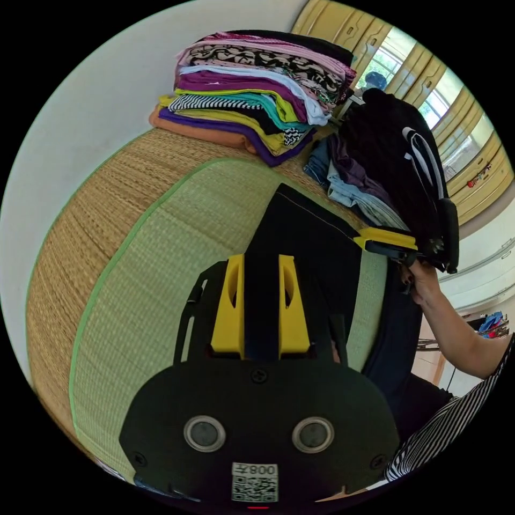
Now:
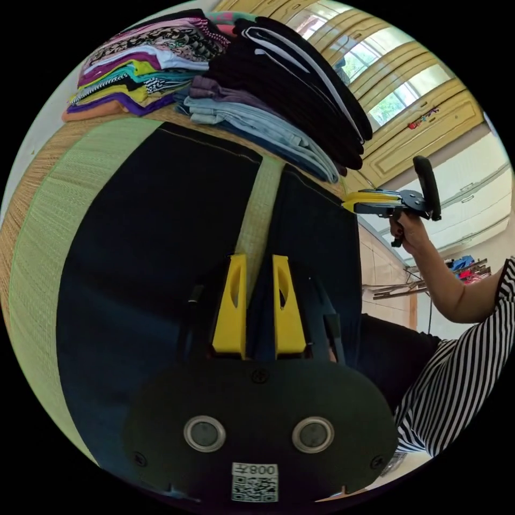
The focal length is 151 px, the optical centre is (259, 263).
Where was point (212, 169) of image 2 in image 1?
[357, 268]
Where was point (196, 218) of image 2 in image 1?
[350, 315]
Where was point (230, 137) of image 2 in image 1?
[355, 221]
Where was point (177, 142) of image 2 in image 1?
[330, 230]
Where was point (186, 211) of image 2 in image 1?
[345, 310]
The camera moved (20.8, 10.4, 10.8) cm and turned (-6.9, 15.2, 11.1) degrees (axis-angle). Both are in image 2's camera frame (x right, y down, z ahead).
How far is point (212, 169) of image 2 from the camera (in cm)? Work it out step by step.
Match in image 1: (357, 268)
Lens distortion: too large to triangulate
Estimated depth ~ 22.6 cm
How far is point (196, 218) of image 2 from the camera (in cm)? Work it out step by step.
Match in image 1: (350, 315)
Lens distortion: too large to triangulate
Estimated depth ~ 19.8 cm
